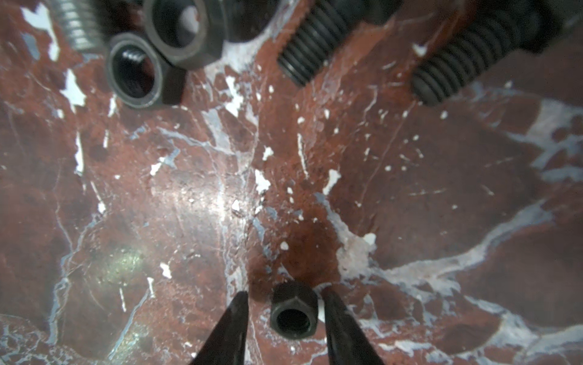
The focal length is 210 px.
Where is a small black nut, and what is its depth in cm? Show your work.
Pixel: (294, 303)
Edges: (271, 308), (317, 312)
Size in the image = sqrt((317 - 271)^2 + (312 - 308)^2) = 46 px
True size ≈ 2.0 cm
Distance = focal length * true size / size in the image = 210 * 2.0 / 46 = 9.1 cm
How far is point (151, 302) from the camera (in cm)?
11.1
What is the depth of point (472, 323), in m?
0.094
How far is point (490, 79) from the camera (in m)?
0.067
